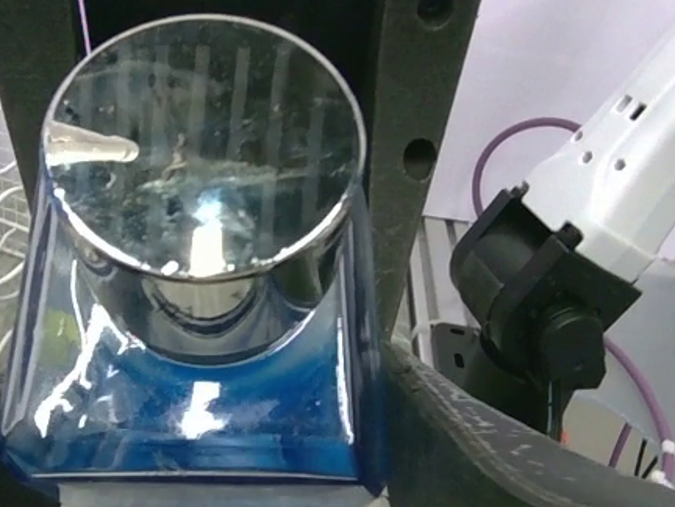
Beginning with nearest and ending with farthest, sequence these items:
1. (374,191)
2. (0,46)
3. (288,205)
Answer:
(288,205), (0,46), (374,191)

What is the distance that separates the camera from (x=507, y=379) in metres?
0.397

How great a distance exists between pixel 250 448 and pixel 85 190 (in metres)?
0.039

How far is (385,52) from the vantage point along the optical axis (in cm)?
15.2

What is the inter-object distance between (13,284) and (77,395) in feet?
1.461

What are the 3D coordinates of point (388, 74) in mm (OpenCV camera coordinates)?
(11, -40, 154)

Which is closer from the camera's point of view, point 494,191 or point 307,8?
point 307,8

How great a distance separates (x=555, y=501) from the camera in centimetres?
6.8

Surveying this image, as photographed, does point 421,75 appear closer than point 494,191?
Yes

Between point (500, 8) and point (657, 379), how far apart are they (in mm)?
327

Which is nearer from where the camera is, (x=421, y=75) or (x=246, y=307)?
(x=246, y=307)

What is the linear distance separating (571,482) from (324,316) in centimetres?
3.6

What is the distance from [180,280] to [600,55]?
24.96 inches

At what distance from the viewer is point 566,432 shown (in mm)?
460

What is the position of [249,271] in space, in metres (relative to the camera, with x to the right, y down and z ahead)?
(-0.009, 0.002, 0.067)

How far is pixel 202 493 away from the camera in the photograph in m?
0.090

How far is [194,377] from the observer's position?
0.086m

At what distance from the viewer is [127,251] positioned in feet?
0.218

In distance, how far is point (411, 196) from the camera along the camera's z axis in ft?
0.543

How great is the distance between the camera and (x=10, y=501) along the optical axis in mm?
100

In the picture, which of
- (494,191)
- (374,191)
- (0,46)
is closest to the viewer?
(0,46)

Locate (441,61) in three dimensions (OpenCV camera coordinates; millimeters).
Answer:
(22, -42, 155)
